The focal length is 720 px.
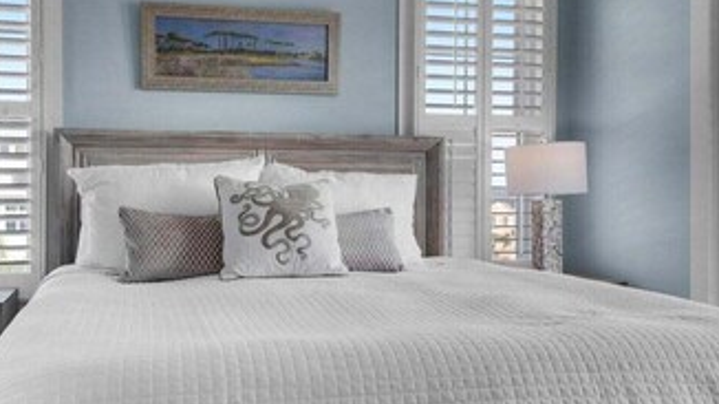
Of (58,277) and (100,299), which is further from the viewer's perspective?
(58,277)

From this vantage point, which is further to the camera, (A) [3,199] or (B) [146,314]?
(A) [3,199]

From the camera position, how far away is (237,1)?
337 centimetres

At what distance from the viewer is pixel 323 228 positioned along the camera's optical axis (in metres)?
2.61

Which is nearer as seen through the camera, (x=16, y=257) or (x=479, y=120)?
(x=16, y=257)

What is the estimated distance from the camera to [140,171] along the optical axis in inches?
112

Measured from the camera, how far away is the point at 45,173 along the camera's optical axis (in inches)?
121

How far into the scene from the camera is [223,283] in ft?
7.68

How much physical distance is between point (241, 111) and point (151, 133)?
470 millimetres

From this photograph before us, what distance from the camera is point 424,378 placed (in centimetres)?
139

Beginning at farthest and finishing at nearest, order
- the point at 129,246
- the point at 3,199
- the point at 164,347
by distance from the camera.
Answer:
the point at 3,199 > the point at 129,246 > the point at 164,347

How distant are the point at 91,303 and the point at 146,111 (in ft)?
5.19

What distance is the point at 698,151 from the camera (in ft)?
10.4

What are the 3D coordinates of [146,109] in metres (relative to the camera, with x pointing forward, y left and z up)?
(3.25, 1.00, 0.43)

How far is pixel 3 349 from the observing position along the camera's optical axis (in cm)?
146

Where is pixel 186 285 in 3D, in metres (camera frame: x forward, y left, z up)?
(2.29, 0.57, -0.27)

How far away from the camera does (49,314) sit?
1.71 metres

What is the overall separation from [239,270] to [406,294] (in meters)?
0.66

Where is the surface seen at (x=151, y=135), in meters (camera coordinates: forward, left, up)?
(3.16, 0.95, 0.30)

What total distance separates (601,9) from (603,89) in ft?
1.34

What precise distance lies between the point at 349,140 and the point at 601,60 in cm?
139

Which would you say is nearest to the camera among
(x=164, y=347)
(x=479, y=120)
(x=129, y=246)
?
(x=164, y=347)

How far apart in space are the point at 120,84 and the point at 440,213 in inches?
65.8
